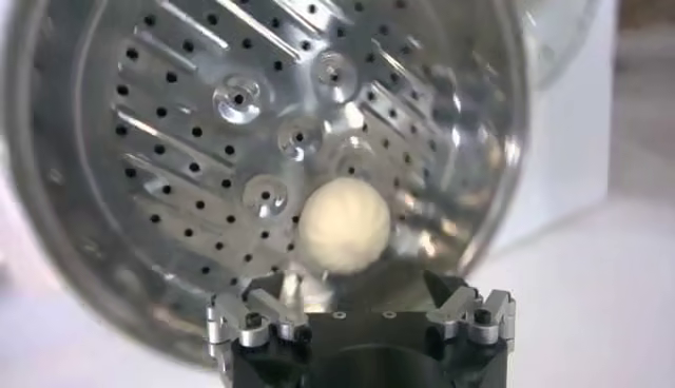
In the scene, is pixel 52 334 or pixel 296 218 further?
pixel 52 334

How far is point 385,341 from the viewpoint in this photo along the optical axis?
0.142m

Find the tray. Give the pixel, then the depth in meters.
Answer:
(201, 149), 0.243 meters

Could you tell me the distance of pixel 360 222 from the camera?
0.865 ft

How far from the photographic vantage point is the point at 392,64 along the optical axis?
27.2 cm

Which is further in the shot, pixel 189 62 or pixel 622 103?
pixel 622 103

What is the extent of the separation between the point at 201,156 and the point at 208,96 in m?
0.041

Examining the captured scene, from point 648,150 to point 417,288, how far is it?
76.4cm

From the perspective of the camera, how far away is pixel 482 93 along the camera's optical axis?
26.8cm

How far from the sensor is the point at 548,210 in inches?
22.96

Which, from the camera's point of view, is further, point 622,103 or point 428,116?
point 622,103

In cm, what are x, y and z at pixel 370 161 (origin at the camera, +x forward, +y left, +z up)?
(29.0, -2.5, 3.2)

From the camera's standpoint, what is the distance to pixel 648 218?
0.554m

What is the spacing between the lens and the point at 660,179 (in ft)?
2.095

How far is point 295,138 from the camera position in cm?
26.4

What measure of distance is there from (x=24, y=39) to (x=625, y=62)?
4.827ft

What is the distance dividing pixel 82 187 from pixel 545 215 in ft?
2.067

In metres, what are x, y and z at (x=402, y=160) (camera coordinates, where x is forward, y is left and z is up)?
(0.299, -0.053, 0.034)
